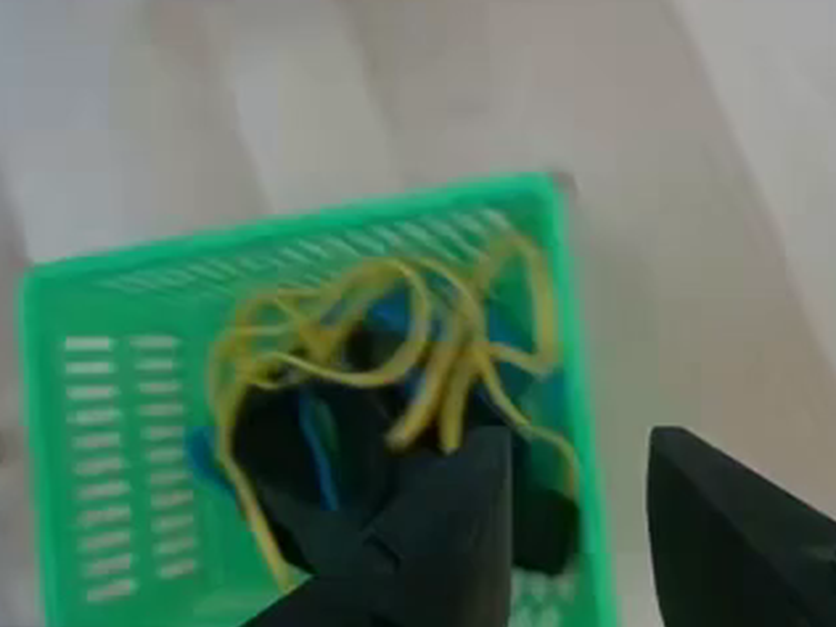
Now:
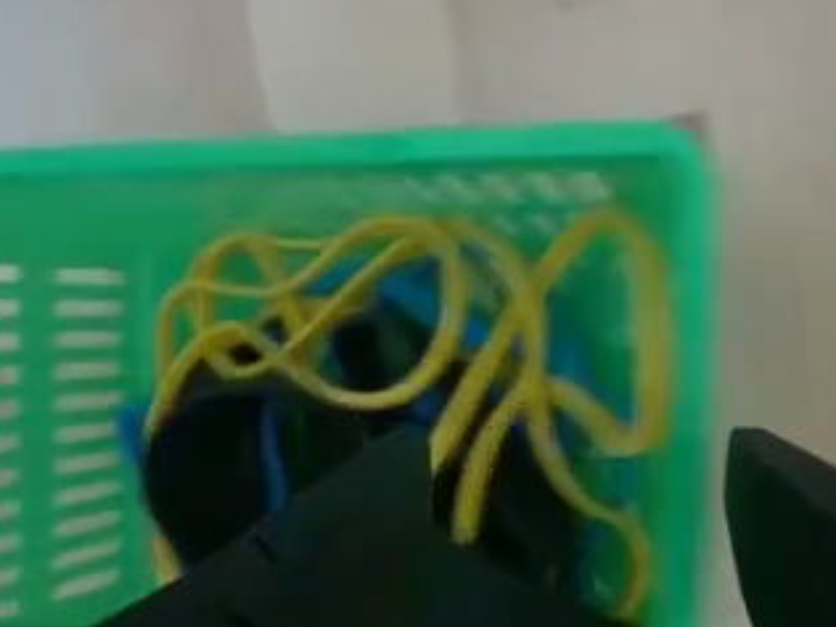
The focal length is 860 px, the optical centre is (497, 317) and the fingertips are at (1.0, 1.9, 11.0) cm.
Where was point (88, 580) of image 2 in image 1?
[180, 564]
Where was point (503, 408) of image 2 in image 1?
[462, 374]
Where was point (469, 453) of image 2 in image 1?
[444, 407]
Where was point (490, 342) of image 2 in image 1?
[447, 334]
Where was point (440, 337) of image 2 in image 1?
[412, 337]
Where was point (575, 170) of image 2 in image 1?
[480, 203]
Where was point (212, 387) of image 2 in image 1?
[263, 397]
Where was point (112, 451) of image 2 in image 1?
[183, 466]
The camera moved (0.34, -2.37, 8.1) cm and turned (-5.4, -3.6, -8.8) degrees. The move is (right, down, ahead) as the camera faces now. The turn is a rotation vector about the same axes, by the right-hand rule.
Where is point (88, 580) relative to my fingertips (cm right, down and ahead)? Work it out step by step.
Same point in image 1: (180, 564)
Lens distortion: small
With the camera's turn undone = (180, 564) rotated by (5.4, 3.6, 8.8) degrees = (219, 429)
Disparity in y = 429 − 580 = -151 px
Pixels from centre = 429 − 317 = 112 px
Depth = (focal length × move down − pixels from centre × move ahead) / disparity = (860 × (-2.37) − 112 × 8.1) / (-151) = (-2038.2 − 907.2) / (-151) = -2945.4 / (-151) = 19.5 cm
Right of the camera = (x − centre x) × depth / focal length = (88 − 497) × 19.5 / 860 = -9.3 cm
Down from the camera = (y − centre y) × depth / focal length = (580 − 317) × 19.5 / 860 = 6.0 cm
Offset = (right, down, depth) − fingertips = (-9.3, 6.0, 19.5) − (1.0, 1.9, 11.0) = (-10.3, 4.1, 8.5) cm
Between the fingers? no
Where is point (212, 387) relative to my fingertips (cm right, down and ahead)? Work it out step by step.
Same point in image 1: (263, 397)
Lens distortion: small
With the camera's turn undone = (263, 397) rotated by (5.4, 3.6, 8.8) degrees = (317, 283)
Disparity in x = 317 − 212 = 105 px
Pixels from centre = 317 − 497 = -180 px
Depth = (focal length × move right − pixels from centre × move ahead) / disparity = (860 × 0.34 − (-180) × 8.1) / 105 = (292.4 − (-1458)) / 105 = 1750.4 / 105 = 16.7 cm
Right of the camera = (x − centre x) × depth / focal length = (212 − 497) × 16.7 / 860 = -5.5 cm
Down from the camera = (y − centre y) × depth / focal length = (387 − 317) × 16.7 / 860 = 1.4 cm
Offset = (right, down, depth) − fingertips = (-5.5, 1.4, 16.7) − (1.0, 1.9, 11.0) = (-6.5, -0.5, 5.7) cm
Between the fingers? no
